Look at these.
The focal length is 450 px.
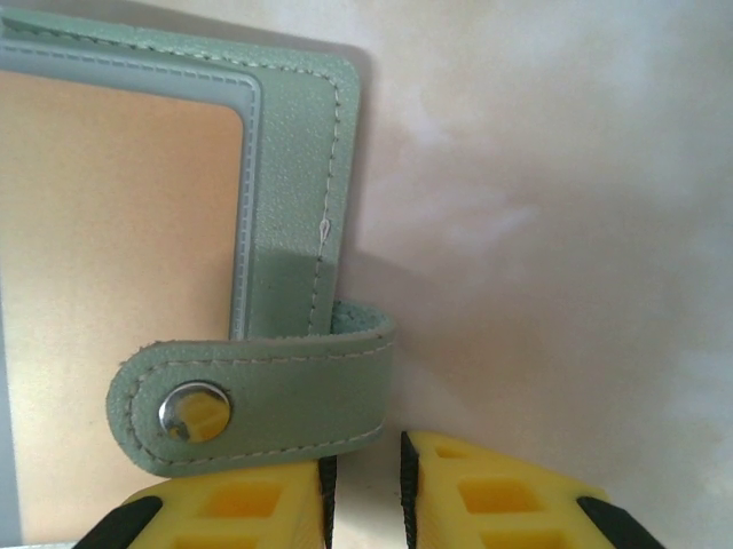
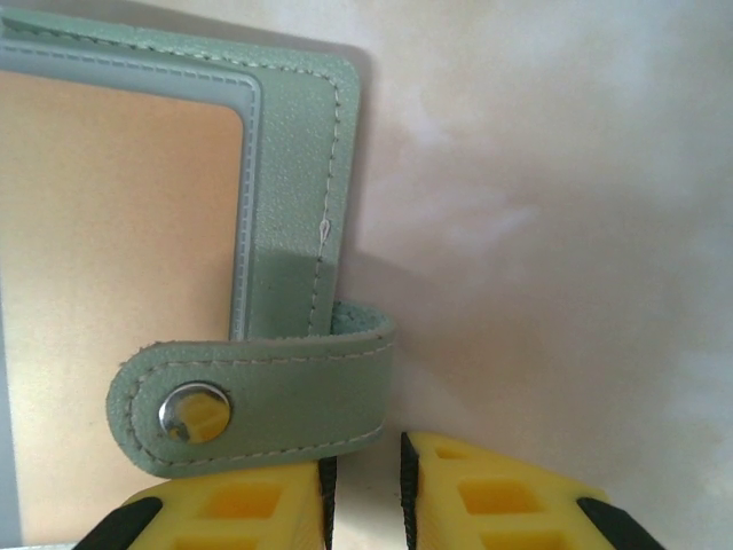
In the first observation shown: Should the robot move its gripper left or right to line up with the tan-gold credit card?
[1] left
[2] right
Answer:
[1] left
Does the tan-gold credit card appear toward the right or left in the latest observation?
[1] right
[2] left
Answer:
[2] left
